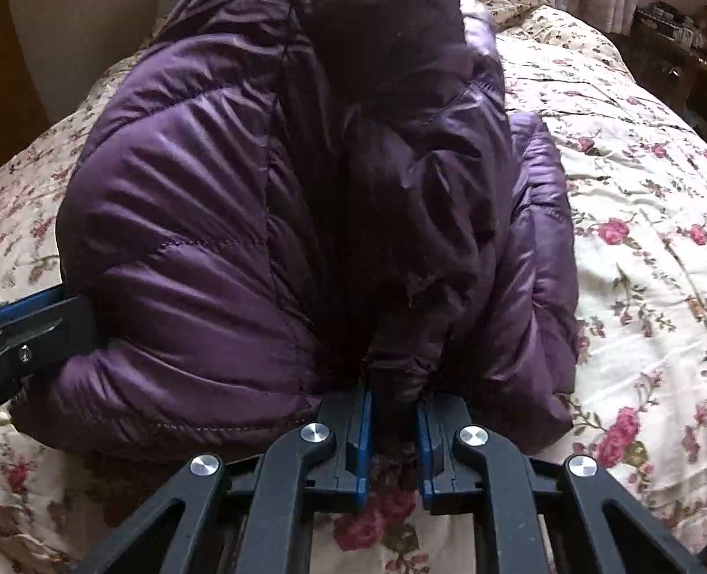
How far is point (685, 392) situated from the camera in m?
0.107

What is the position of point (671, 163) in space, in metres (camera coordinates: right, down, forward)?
(0.290, -0.116, 0.215)

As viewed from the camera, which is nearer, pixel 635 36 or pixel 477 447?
pixel 477 447

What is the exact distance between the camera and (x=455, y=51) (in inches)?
3.80

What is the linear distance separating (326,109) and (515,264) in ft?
0.256

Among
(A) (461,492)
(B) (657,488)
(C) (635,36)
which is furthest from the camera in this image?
(C) (635,36)

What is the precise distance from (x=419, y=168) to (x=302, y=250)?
42 mm

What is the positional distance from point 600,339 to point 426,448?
0.368ft

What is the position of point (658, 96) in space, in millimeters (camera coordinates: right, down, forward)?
(1258, -813, 913)

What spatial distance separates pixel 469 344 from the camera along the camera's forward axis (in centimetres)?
10.0

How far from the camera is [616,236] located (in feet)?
0.544

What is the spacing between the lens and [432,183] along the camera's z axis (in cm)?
8.9

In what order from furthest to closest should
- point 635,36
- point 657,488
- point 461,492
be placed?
point 635,36, point 657,488, point 461,492

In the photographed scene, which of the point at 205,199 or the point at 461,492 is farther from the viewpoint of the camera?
the point at 205,199

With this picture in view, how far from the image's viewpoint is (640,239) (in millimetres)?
163

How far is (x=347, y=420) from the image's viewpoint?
0.086 m

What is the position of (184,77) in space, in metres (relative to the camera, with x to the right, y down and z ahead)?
(-0.065, -0.077, 0.105)

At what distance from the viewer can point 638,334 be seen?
129mm

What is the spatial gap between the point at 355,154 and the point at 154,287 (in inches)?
2.73

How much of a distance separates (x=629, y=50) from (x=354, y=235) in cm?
168.8

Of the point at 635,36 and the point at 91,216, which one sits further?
the point at 635,36

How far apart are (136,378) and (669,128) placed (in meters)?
0.497

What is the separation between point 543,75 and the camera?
1.054ft
